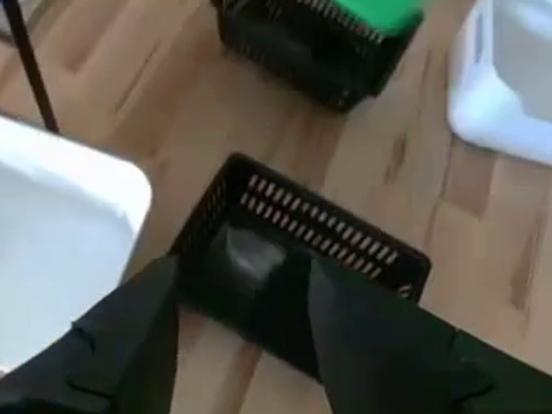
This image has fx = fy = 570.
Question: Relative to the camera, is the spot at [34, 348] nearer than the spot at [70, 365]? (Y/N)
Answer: N

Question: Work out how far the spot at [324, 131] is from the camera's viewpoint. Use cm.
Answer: 49.3 centimetres

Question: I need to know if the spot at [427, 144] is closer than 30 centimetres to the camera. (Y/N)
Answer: N

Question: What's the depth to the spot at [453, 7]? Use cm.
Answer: 59.5 centimetres

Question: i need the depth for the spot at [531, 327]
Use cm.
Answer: 46.6 centimetres

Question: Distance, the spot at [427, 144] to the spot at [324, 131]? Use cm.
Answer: 9.4 centimetres

